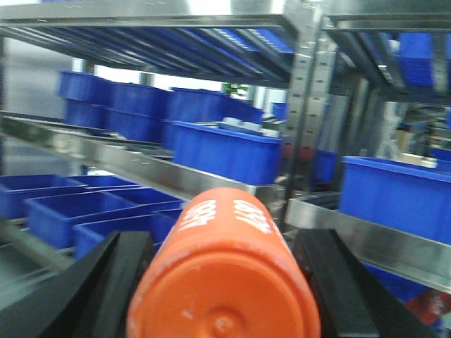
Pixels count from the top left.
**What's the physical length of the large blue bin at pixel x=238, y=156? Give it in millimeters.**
The actual length of the large blue bin at pixel x=238, y=156 is close to 379 millimetres.

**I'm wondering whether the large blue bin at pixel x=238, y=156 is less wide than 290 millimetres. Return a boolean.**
True

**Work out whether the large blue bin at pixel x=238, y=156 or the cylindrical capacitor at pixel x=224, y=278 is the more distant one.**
In this photo, of the large blue bin at pixel x=238, y=156 and the cylindrical capacitor at pixel x=224, y=278, the more distant one is the large blue bin.

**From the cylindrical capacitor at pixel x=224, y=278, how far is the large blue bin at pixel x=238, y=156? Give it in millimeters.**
The straight-line distance between the cylindrical capacitor at pixel x=224, y=278 and the large blue bin at pixel x=238, y=156 is 1042 millimetres.

